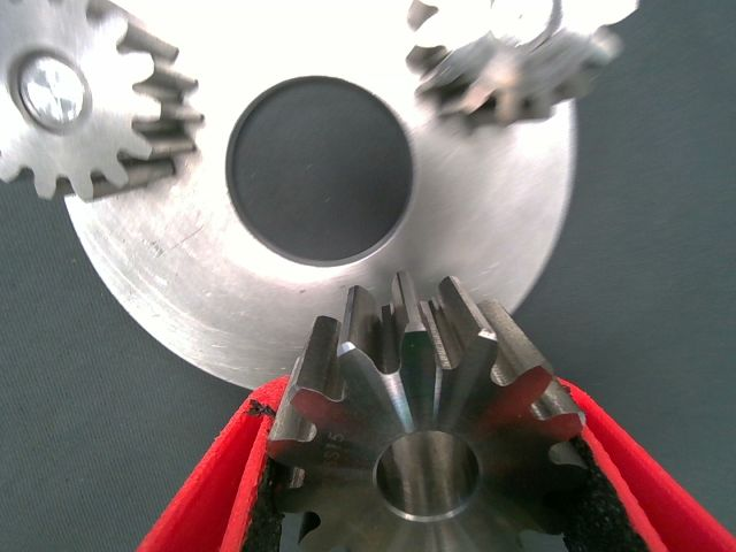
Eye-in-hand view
(1) Ranking the larger gear @ (419, 397) and the plate @ (151, 299) by distance from the camera, which comes out farther?
Solution: plate
(2) Camera-to-point (535, 170) range? (in mm) A rough figure will do. Leave out the unit.
Solution: 123
(3) Which has more distance from the camera: point (472, 237) or point (253, 464)?
Solution: point (472, 237)
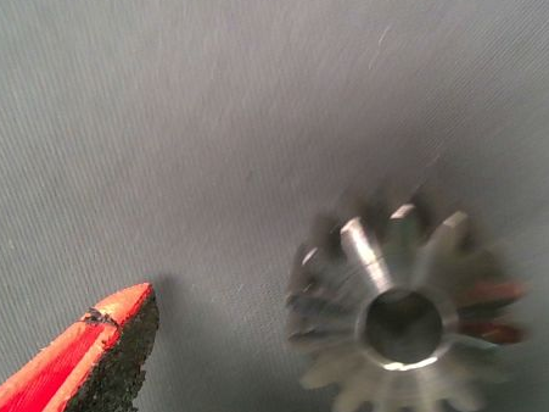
(4) Camera-to-smaller gear @ (404, 261) range? (in mm) A rough figure will do. Leave out the unit.
Solution: 76
(5) Which has more distance from the camera: point (35, 290) or point (510, 118)?
Solution: point (35, 290)
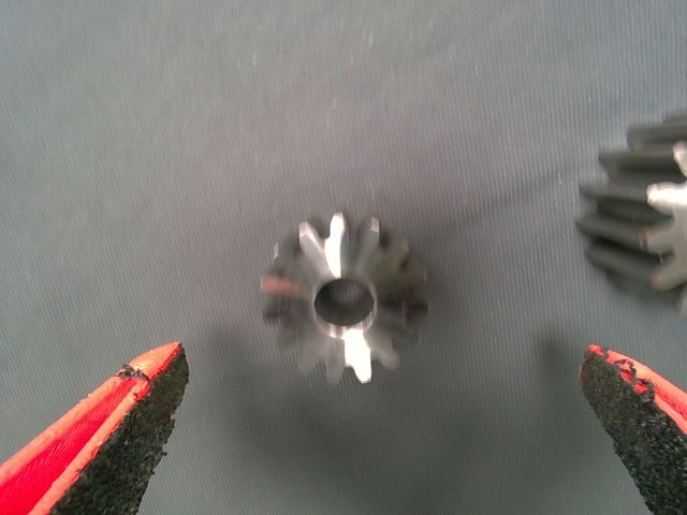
(6) Camera-to-point (215, 306) range? (in mm) A rough figure will do. Leave out the unit.
Solution: 127
(7) Which has more distance from the camera: point (573, 471) or the darker straight-toothed gear @ (639, 214)?
Solution: point (573, 471)
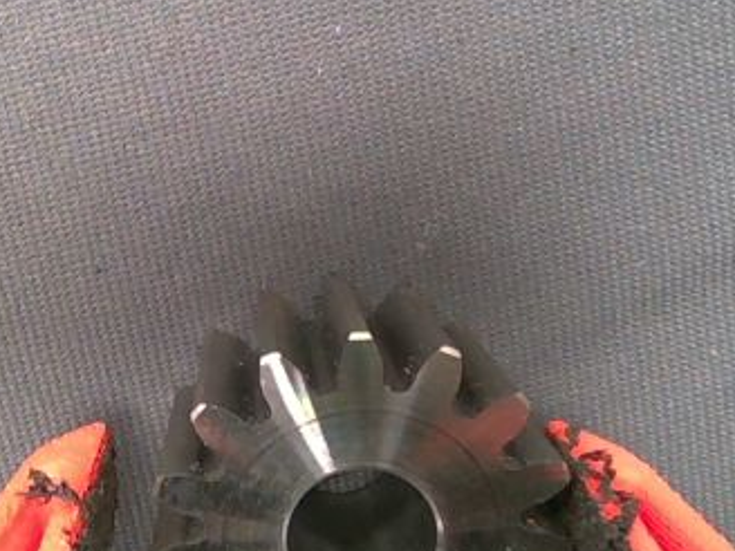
(8) Camera-to-point (184, 316) range? (in mm) A rough figure will do. Leave out the unit.
Solution: 103
